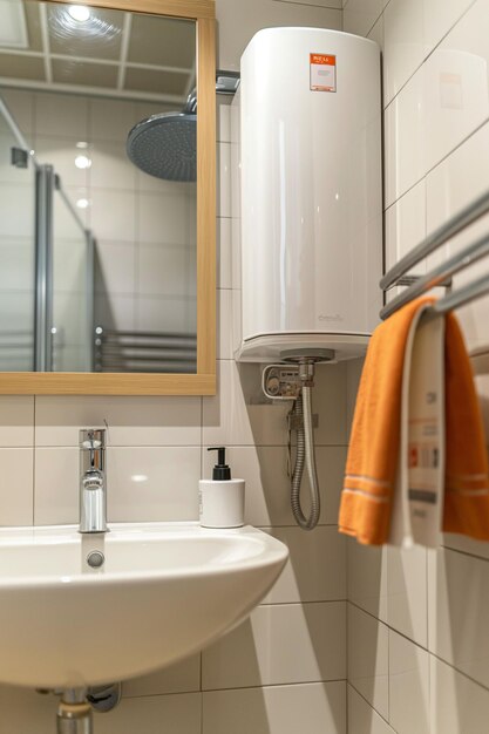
Can you estimate how far the soap dispenser at (221,496) is from the white water heater tank at (306,192) (feet)?
2.0 ft
Before I pick it up, is the white water heater tank wider than 0.5 ft? (yes/no)
yes
Ignore everything else; how wide is the soap dispenser (feet)?
0.3 ft
I need the length of the white water heater tank. (in feet)
2.1 ft
